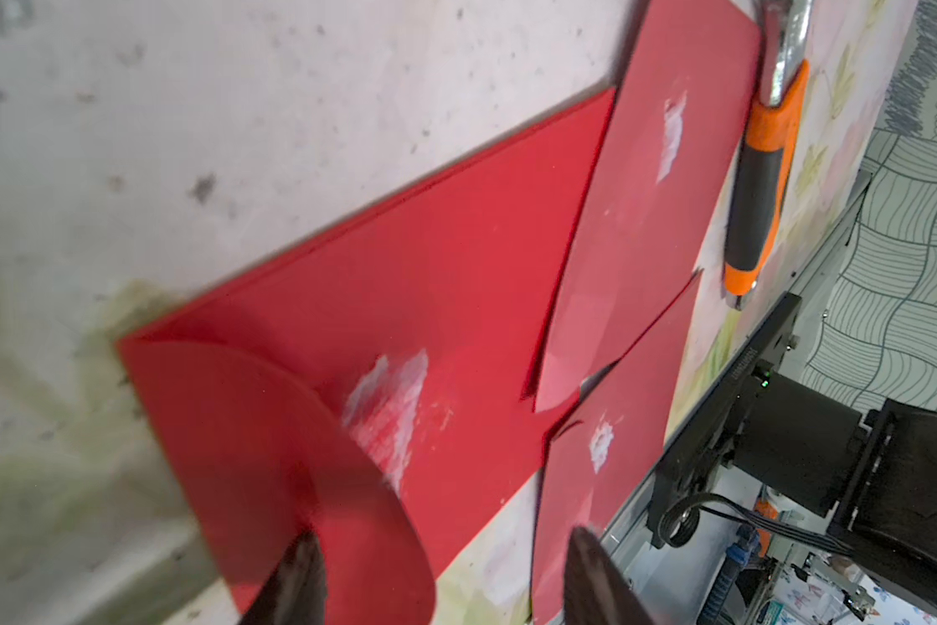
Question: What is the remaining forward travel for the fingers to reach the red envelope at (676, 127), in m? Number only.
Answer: 0.099

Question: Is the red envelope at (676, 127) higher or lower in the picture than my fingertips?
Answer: higher

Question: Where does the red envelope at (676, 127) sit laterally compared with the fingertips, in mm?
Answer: 68 right

